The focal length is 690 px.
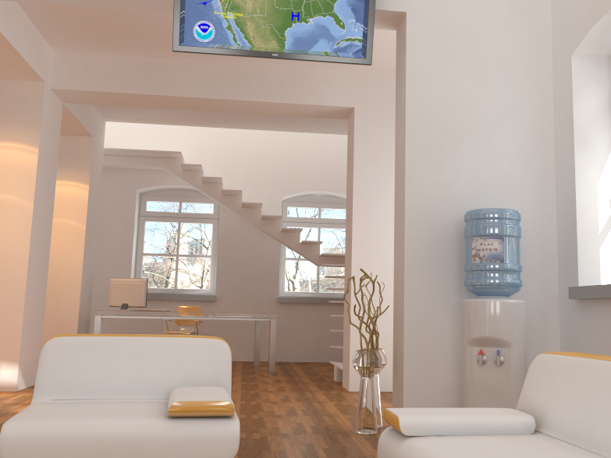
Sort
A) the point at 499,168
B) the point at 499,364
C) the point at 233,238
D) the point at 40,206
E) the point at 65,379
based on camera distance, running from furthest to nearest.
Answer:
the point at 233,238 > the point at 40,206 > the point at 499,168 > the point at 499,364 > the point at 65,379

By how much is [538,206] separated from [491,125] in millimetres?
677

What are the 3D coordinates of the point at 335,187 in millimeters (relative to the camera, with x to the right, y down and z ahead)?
(502, -686, 11335)

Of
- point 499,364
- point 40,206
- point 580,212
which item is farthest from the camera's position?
point 40,206

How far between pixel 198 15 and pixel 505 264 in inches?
104

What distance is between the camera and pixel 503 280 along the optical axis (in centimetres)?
437

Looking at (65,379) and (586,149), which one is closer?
(65,379)

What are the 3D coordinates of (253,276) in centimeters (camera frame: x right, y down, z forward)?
(-82, 76, 1106)

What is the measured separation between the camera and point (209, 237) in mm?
13165

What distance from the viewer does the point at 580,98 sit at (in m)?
4.71

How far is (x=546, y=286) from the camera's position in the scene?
485 cm

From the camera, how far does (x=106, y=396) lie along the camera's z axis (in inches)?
132

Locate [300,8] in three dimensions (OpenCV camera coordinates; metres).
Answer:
(-0.04, -1.54, 4.77)

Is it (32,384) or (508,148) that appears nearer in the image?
(508,148)

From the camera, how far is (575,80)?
4.73 metres

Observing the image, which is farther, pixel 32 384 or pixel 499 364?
pixel 32 384

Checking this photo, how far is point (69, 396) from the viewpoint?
3319 millimetres

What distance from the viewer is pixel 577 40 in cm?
467

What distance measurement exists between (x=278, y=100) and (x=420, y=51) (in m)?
2.64

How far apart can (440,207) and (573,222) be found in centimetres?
91

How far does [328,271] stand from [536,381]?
10.5 m

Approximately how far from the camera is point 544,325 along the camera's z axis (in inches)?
190

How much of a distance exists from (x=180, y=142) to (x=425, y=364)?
745 cm
